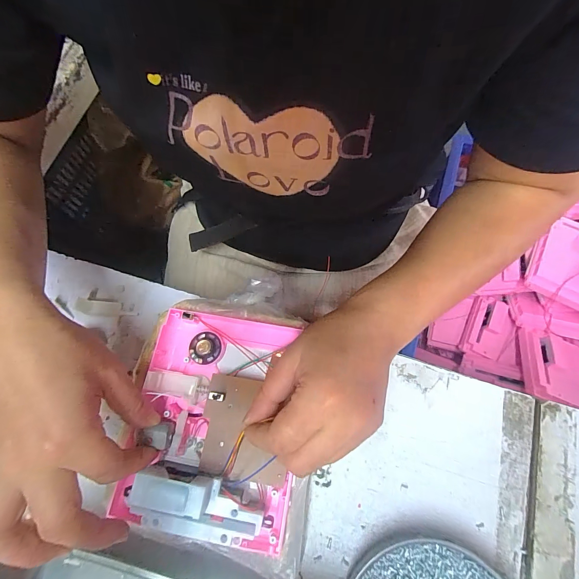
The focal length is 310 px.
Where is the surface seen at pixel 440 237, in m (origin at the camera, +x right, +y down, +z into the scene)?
(0.121, -0.041, 0.250)

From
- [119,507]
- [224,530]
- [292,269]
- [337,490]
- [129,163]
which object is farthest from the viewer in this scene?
[129,163]

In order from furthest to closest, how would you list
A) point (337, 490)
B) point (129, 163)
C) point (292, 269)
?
1. point (129, 163)
2. point (292, 269)
3. point (337, 490)

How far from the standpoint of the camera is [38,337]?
7.31 inches

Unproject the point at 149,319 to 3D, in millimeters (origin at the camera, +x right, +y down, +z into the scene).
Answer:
(-145, 31, 323)

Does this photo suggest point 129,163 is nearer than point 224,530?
No

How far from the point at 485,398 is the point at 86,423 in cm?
31.7

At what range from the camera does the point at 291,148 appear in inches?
7.85

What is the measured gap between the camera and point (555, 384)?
0.501 meters

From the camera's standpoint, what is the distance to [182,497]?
210 millimetres

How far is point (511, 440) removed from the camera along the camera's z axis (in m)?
0.276

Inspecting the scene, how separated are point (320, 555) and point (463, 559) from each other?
0.355ft

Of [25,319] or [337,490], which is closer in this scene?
[25,319]

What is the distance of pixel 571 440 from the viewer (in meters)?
0.267

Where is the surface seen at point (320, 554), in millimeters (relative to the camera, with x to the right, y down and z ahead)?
(25, 216, 254)

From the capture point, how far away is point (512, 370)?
0.568 meters

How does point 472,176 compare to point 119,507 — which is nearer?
point 119,507

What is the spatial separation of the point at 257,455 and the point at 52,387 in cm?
14.6

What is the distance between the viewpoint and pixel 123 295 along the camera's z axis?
329mm

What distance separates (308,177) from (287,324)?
0.125 metres

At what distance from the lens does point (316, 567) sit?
0.823 feet

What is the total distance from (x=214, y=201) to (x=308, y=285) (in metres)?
0.162

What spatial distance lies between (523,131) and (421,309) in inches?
5.37
